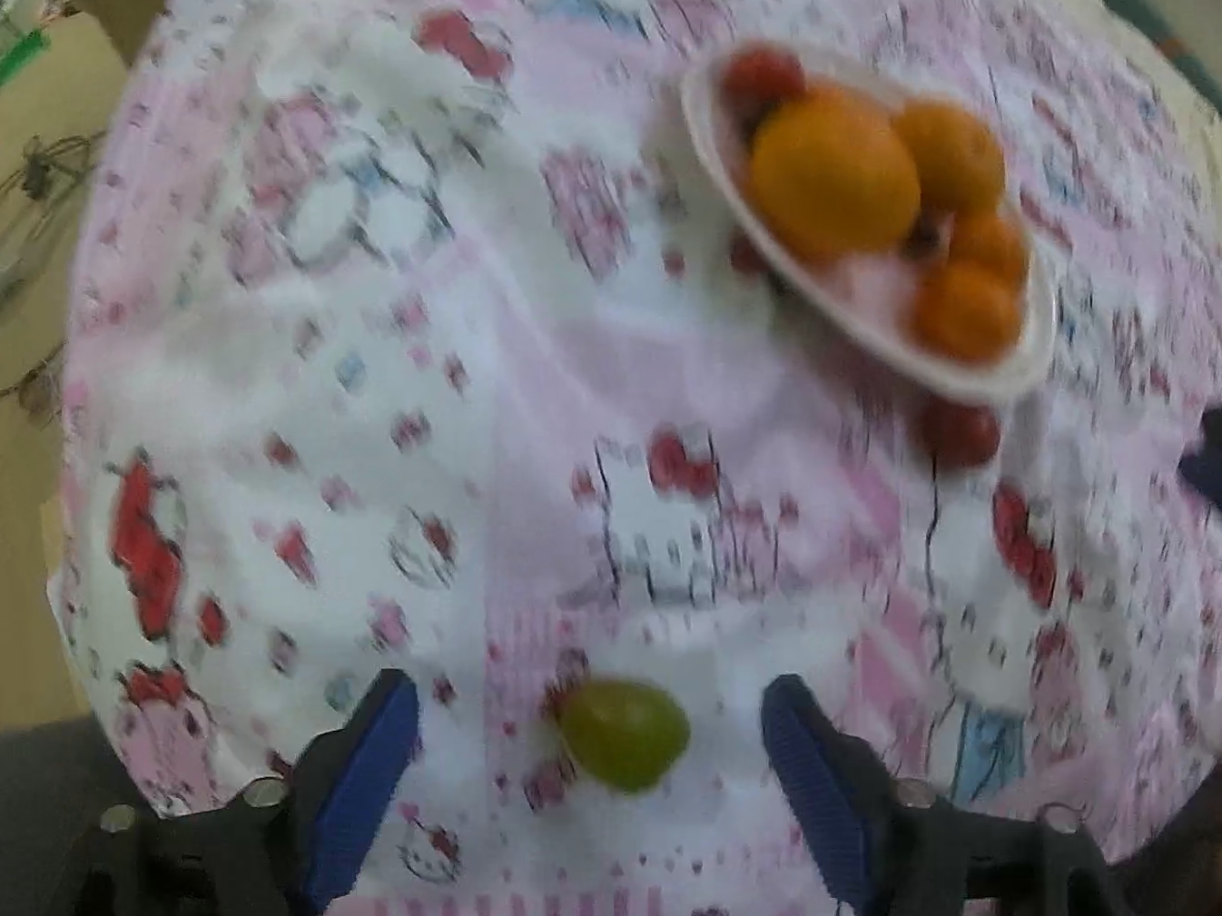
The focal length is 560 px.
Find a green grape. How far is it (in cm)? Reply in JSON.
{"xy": [626, 735], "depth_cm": 12.7}
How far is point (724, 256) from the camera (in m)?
0.173
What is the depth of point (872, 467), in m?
0.179
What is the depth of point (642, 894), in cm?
13.6
